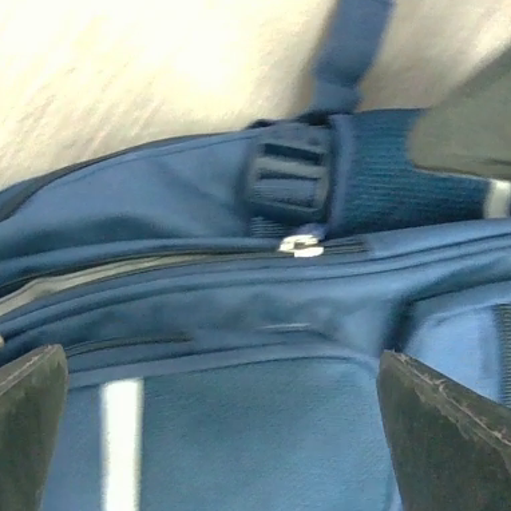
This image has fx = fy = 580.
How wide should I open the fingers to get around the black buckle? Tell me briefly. Approximately 3.3 centimetres.
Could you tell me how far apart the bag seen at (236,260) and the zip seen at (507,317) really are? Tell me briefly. Straight line: 10.2 centimetres.
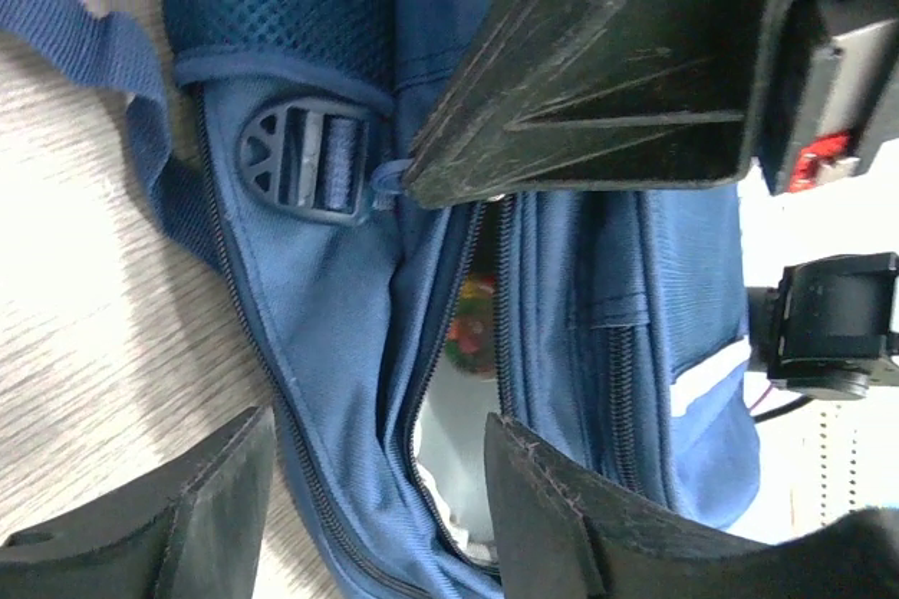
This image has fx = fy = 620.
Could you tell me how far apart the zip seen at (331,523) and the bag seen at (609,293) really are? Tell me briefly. Straight line: 11.5 centimetres.
